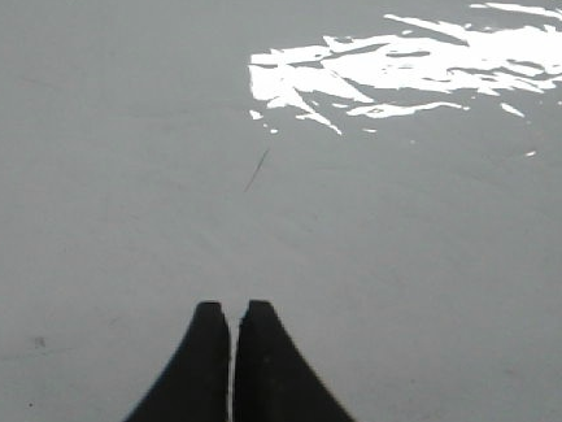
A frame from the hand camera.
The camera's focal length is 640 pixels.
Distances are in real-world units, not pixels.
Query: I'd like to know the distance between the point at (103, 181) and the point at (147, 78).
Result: 1.6 in
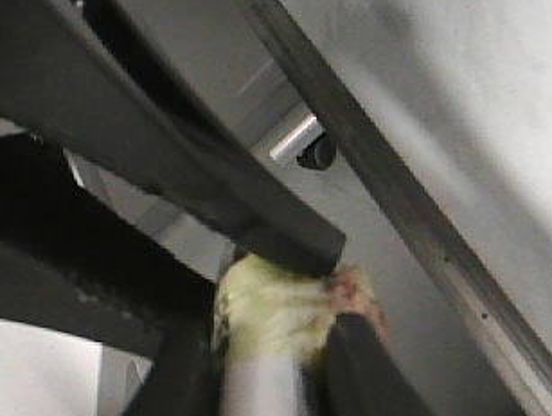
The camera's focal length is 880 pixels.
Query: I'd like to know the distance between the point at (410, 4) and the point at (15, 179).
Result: 5.1 in
